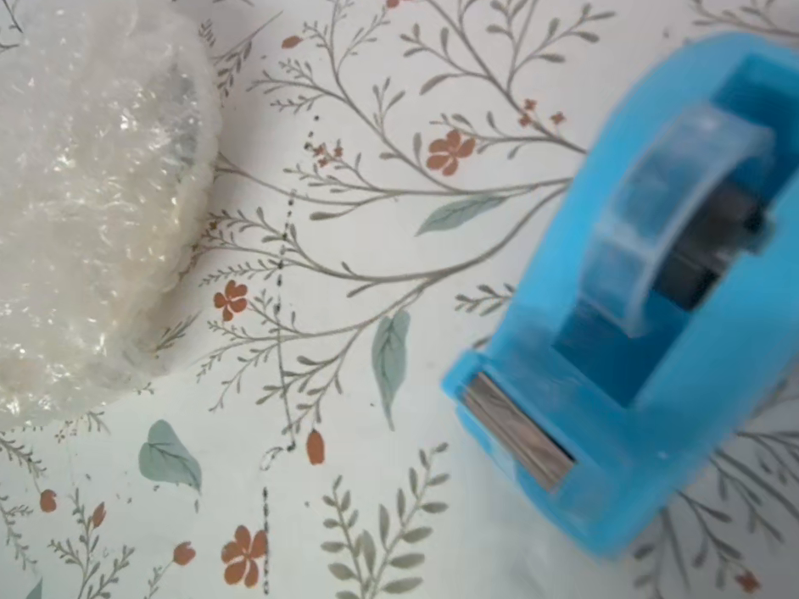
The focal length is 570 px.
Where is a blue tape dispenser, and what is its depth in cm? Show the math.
Location: (745, 184)
Endpoints: (572, 185), (793, 363)
Apparent size = sqrt((793 - 572)^2 + (363 - 185)^2) = 284 px
Actual size: about 5.3 cm
Distance from the camera = focal length * actual size / apparent size = 570 * 5.3 / 284 = 10.6 cm
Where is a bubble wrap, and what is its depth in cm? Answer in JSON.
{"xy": [33, 166], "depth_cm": 18.9}
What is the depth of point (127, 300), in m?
0.18
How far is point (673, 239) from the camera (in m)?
0.10
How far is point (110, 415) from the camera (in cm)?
21.0
